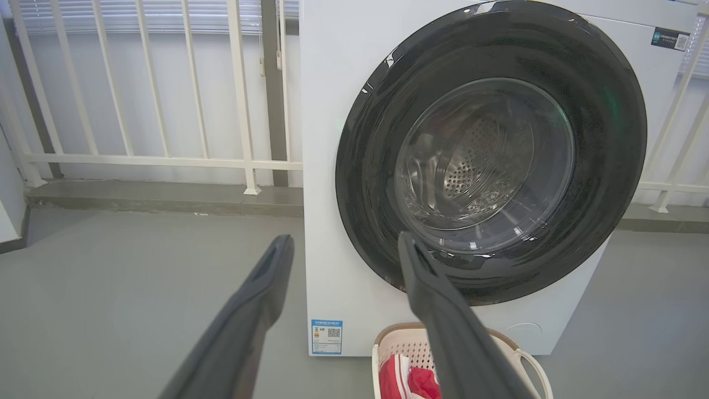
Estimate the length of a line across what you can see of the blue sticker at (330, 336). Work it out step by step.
True size ≈ 6.2 cm
Edge pixels: (311, 336), (341, 337)
Apparent size = √((341 − 311)² + (337 − 336)²) = 30 px
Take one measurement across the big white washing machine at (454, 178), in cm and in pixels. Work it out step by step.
True size ≈ 51.0 cm
Edge pixels: (304, 178), (638, 178)
Apparent size = 638 − 304 = 334 px
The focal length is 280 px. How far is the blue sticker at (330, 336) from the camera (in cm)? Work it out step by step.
Distance = focal length × true size / apparent size = 280 × 6.2 / 30 = 57.9 cm
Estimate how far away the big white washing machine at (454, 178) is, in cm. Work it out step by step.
Distance = focal length × true size / apparent size = 280 × 51.0 / 334 = 42.8 cm
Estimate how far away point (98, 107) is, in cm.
110.4
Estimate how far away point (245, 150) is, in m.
1.179
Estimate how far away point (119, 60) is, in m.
1.043
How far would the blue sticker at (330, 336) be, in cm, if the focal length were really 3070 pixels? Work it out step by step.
Distance = focal length × true size / apparent size = 3070 × 6.2 / 30 = 634.5 cm
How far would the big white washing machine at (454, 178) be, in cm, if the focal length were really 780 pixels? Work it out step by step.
Distance = focal length × true size / apparent size = 780 × 51.0 / 334 = 119.1 cm
